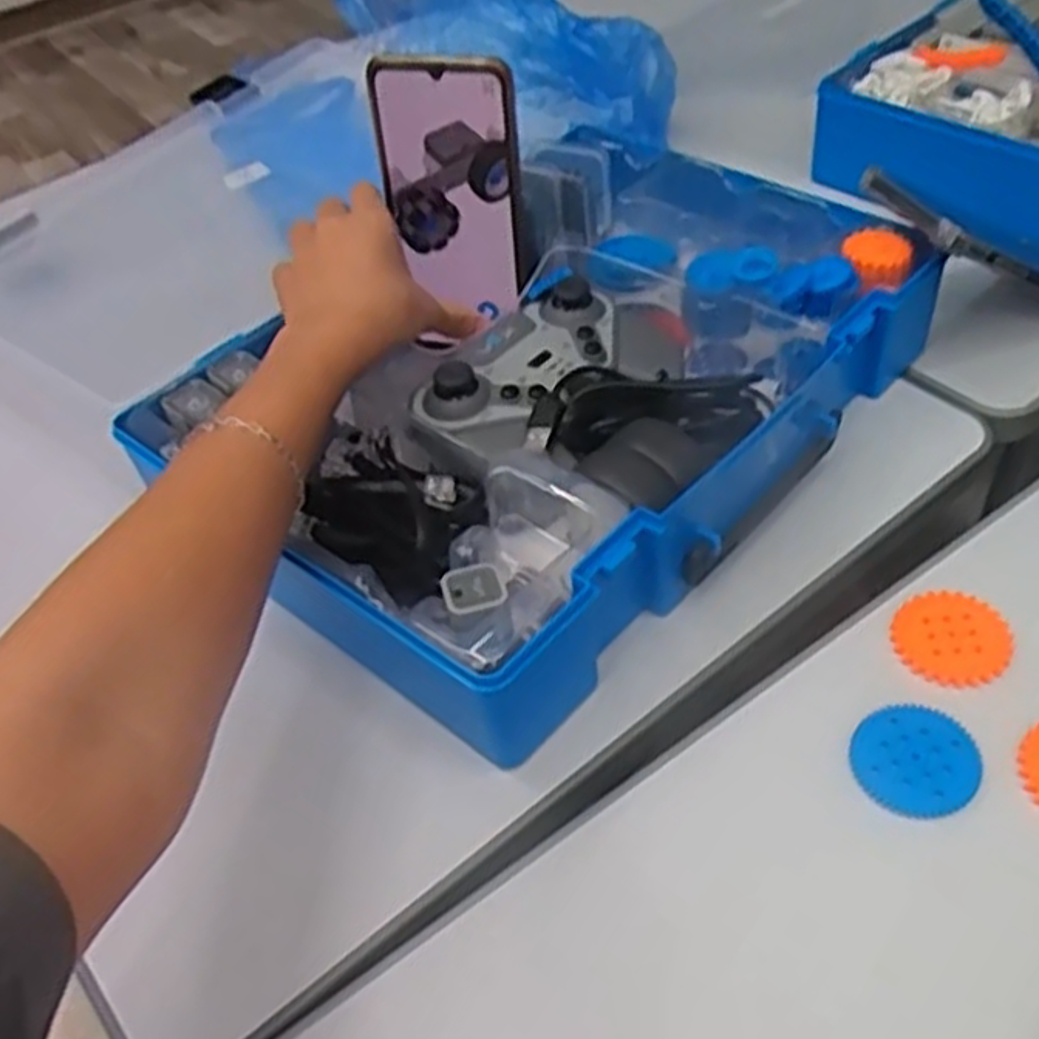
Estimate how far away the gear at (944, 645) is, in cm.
45.0
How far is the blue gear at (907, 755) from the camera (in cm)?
41.5
